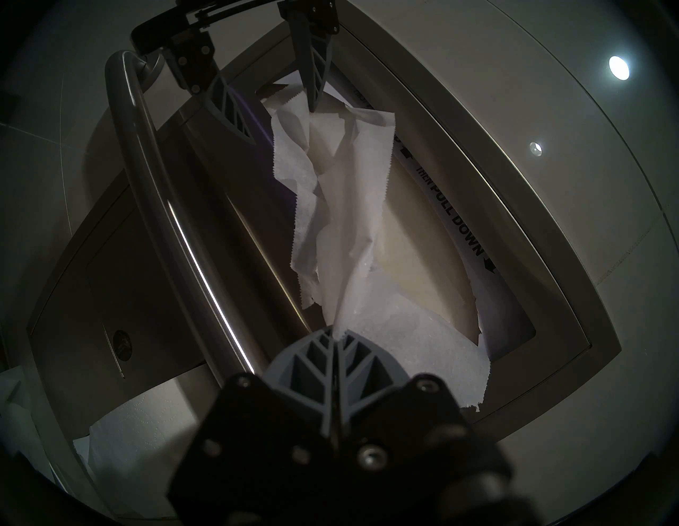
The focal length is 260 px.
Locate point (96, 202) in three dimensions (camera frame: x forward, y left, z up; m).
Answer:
(0.293, 0.319, 0.078)

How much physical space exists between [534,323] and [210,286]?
0.236m

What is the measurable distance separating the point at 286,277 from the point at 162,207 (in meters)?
0.112

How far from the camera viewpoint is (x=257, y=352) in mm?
173

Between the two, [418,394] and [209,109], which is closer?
[418,394]

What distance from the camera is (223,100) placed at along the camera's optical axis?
164 mm

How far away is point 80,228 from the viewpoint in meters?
0.301

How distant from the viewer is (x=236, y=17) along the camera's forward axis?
0.262m

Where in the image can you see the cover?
(349, 219)

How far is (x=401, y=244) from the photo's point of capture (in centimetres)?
20.8

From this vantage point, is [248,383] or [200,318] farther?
[200,318]

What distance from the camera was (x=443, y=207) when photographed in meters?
0.202

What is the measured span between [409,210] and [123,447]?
0.348 meters

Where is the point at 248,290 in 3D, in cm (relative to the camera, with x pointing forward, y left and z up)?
(23.2, 7.9, -2.7)

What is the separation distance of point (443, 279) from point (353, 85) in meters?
0.189

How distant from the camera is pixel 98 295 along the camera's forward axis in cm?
28.4

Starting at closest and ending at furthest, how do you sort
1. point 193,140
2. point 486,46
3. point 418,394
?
point 418,394, point 486,46, point 193,140

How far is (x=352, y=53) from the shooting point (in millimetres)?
217
